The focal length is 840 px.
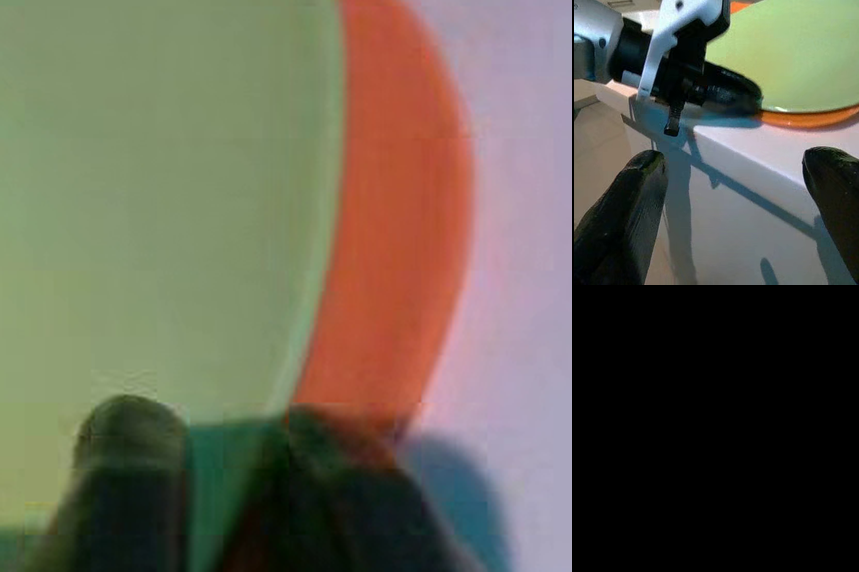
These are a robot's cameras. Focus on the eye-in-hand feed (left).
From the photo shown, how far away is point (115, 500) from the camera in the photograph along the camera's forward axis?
0.070 m

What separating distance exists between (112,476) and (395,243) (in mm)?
58

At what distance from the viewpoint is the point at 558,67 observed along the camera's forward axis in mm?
139

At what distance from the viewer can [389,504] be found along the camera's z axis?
0.074 metres

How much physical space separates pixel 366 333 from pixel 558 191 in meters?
0.037

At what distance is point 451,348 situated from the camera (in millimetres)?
116

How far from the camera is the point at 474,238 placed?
0.123m

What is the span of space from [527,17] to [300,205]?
0.057 m

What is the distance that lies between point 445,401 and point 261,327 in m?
0.026

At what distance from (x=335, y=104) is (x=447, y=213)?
0.85 inches

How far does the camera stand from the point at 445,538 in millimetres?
74

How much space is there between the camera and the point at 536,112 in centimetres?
13.4

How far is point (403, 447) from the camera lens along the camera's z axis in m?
0.109

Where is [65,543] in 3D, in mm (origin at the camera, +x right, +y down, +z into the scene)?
(-18, 21, 67)

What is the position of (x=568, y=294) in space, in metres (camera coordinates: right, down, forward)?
(0.037, 0.001, 0.118)

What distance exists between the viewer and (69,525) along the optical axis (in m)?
0.069

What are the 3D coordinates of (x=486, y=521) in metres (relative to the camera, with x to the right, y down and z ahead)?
(0.024, 0.029, 0.104)

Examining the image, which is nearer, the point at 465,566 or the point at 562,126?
the point at 465,566
